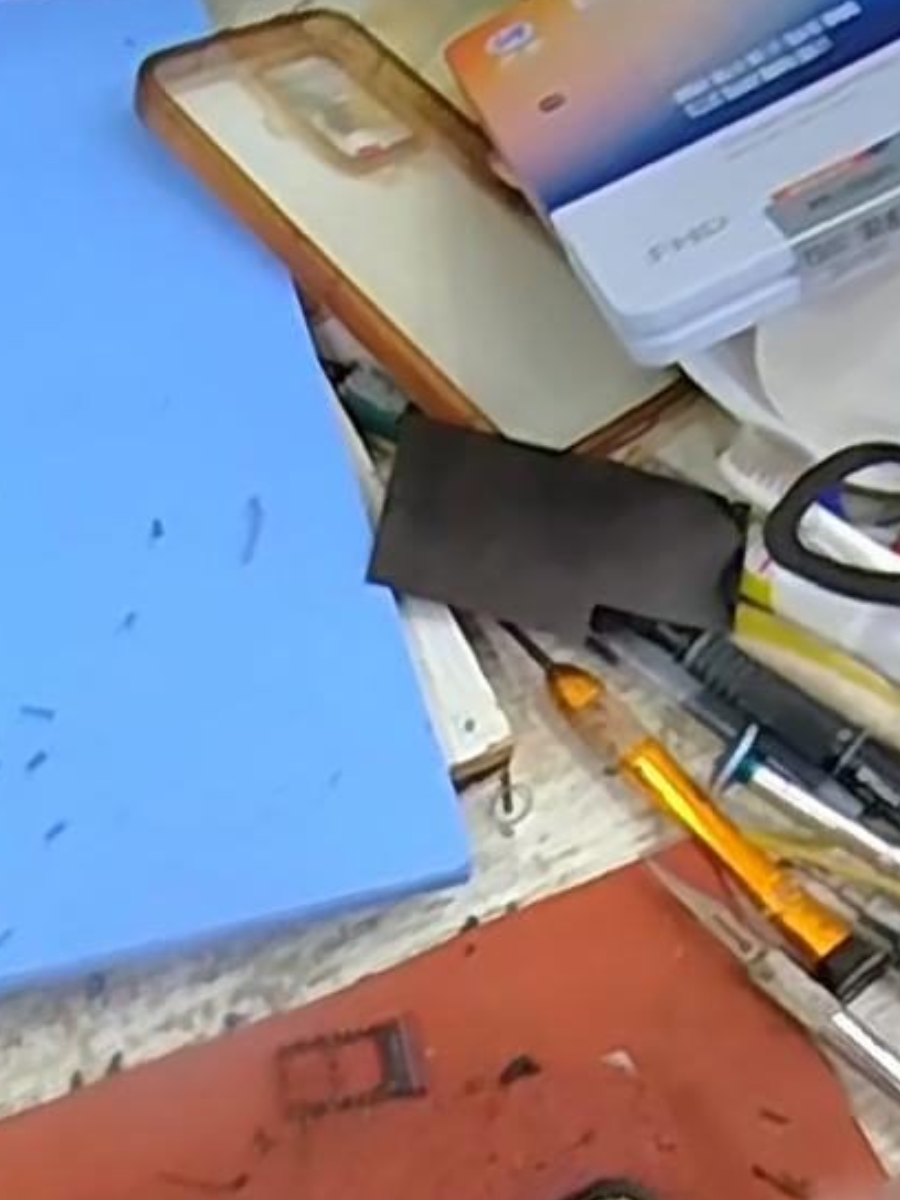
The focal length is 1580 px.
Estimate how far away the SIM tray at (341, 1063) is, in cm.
30.9
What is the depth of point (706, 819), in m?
0.34
